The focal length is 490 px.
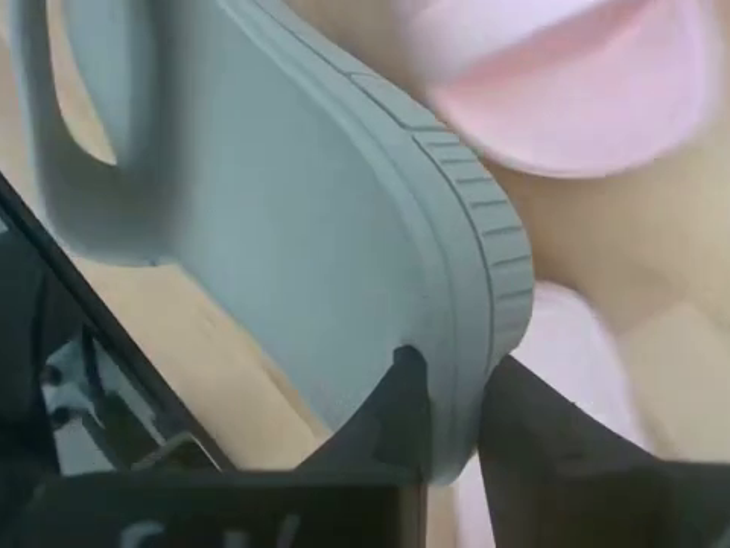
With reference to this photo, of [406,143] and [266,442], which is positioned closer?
[406,143]

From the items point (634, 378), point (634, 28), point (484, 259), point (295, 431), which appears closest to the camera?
point (484, 259)

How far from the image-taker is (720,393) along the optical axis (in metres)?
0.20

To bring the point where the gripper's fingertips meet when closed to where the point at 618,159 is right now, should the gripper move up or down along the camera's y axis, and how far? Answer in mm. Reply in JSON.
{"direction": "up", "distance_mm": 62}

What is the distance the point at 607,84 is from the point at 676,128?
30mm

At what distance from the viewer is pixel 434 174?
9.9 cm

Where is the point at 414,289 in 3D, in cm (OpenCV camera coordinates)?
(1.0, 0.3, 9.7)

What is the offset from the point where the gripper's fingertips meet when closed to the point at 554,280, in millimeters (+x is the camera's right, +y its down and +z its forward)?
(66, -16, 109)

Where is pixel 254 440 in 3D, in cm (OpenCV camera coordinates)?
(-6.2, 9.5, 28.5)

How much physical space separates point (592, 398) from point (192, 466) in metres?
0.21

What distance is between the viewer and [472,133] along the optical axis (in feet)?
0.66

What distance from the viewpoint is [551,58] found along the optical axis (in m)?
0.19

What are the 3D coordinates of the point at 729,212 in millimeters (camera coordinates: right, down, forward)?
(149, -25, 187)

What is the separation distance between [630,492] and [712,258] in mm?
193

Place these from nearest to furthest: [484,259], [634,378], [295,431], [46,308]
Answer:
[484,259]
[634,378]
[295,431]
[46,308]

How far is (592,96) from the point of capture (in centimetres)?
18.1

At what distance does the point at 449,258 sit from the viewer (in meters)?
0.09

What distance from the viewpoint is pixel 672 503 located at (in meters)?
0.04

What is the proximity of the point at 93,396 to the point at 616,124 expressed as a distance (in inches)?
12.35

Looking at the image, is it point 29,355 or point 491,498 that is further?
point 29,355

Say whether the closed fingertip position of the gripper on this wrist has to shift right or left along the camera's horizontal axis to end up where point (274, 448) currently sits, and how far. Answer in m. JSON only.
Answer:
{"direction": "left", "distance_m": 0.070}

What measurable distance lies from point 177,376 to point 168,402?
0.02 metres

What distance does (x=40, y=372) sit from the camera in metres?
0.33

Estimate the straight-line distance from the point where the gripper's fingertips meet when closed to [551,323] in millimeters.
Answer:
104

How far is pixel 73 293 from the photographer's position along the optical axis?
1.029 feet

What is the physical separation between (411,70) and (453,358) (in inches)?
6.75

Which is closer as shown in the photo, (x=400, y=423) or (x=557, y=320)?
(x=400, y=423)
